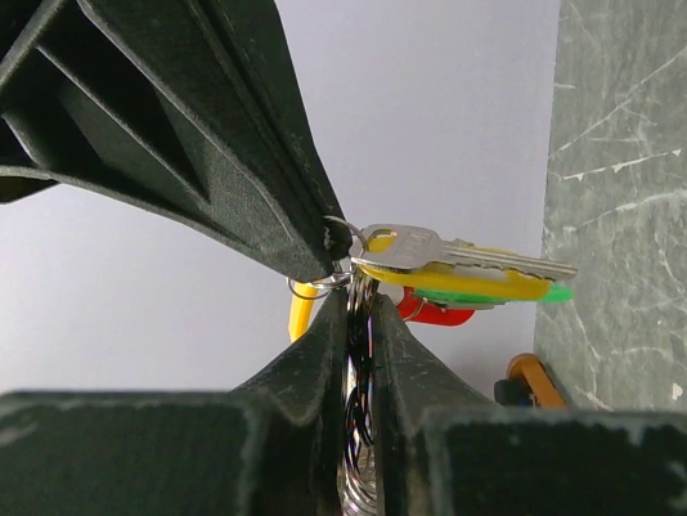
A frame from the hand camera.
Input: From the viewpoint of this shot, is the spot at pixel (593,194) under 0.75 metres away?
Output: Yes
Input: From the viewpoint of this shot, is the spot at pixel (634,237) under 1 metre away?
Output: Yes
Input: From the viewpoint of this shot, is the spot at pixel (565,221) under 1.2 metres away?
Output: Yes
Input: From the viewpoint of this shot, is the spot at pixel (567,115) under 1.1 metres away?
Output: Yes
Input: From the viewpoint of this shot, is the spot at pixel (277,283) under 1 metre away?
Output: Yes
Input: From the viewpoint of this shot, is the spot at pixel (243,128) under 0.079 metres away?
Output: No
